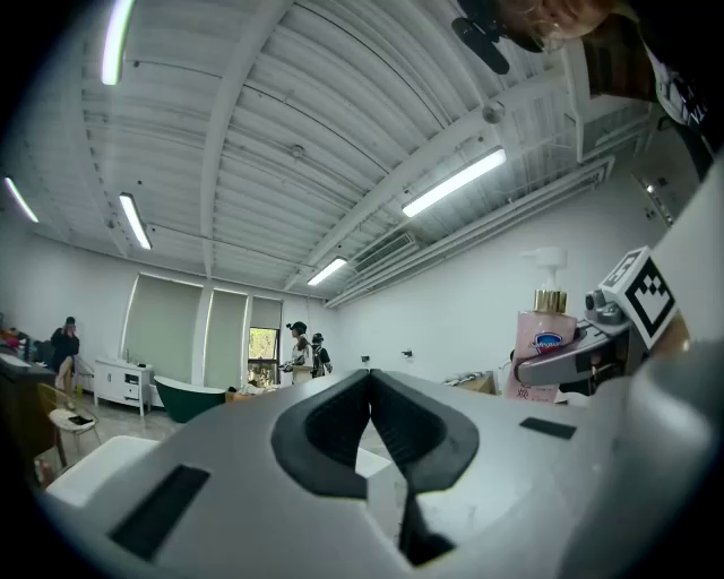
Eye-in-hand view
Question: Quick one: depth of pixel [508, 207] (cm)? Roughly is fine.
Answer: Depth: 166cm.

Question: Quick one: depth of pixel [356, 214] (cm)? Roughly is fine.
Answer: Depth: 192cm.

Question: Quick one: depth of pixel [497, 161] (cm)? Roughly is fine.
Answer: Depth: 108cm.

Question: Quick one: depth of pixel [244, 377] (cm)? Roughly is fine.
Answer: Depth: 291cm.

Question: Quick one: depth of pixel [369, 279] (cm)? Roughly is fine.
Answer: Depth: 326cm.

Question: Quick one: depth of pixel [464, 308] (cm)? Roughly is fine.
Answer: Depth: 232cm.

